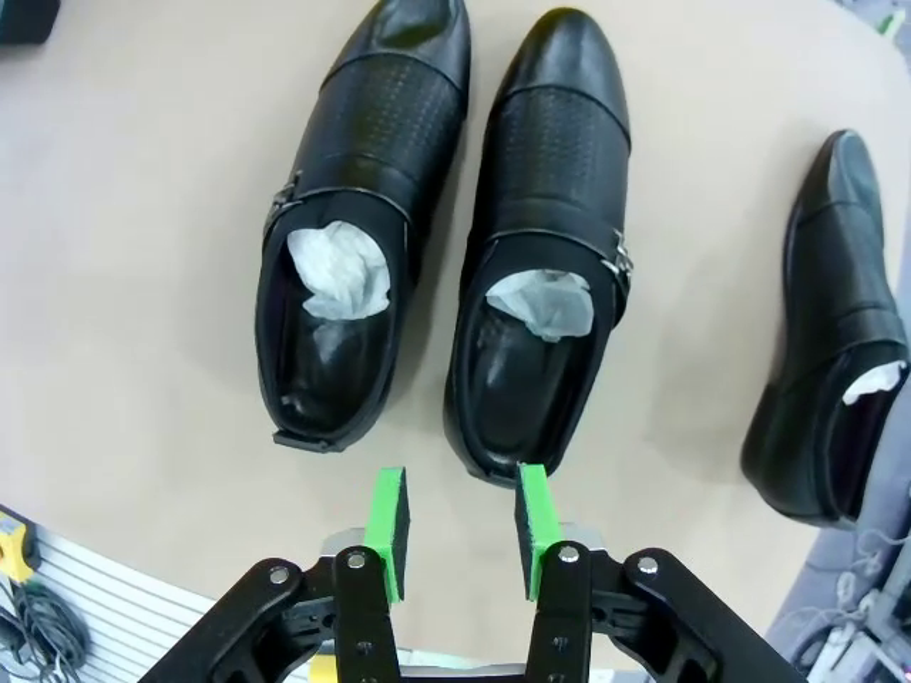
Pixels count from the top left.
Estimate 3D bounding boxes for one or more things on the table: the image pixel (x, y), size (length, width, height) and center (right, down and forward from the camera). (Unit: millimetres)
- black leather shoe: [551, 189], [251, 77, 96], [48, -65, 259] mm

